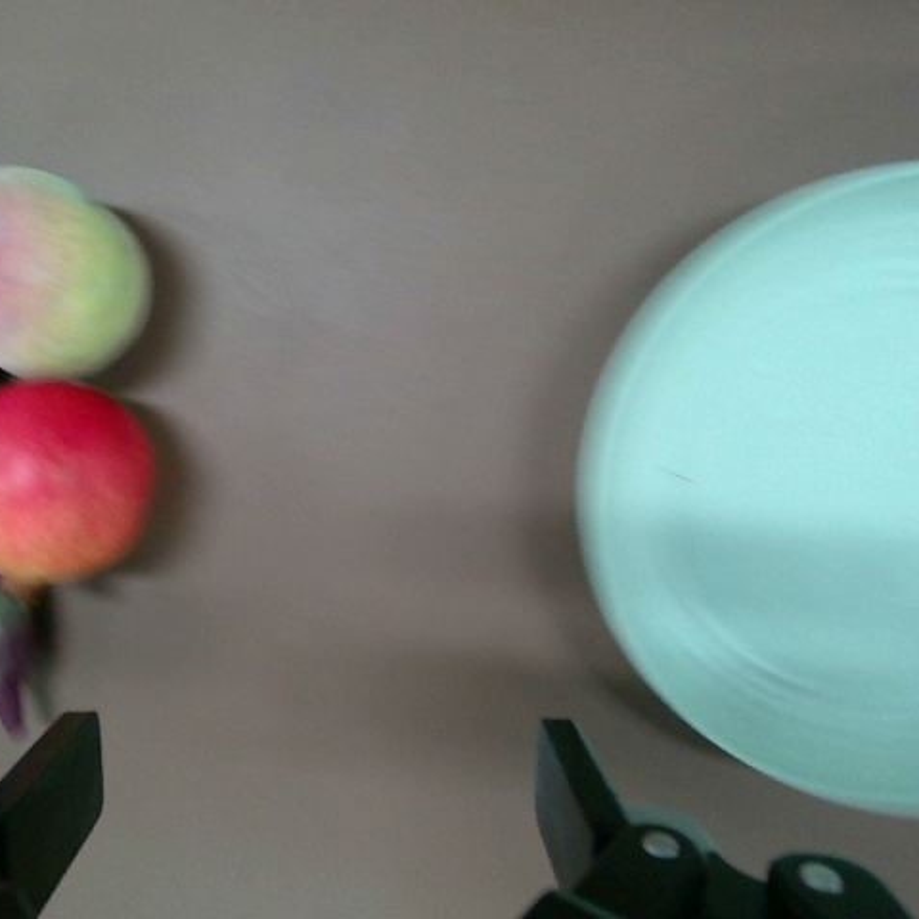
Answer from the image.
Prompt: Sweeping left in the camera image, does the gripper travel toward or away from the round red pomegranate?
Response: toward

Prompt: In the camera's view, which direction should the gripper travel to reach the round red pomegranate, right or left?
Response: left

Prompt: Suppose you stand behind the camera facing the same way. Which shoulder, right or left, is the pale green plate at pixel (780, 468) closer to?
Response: right

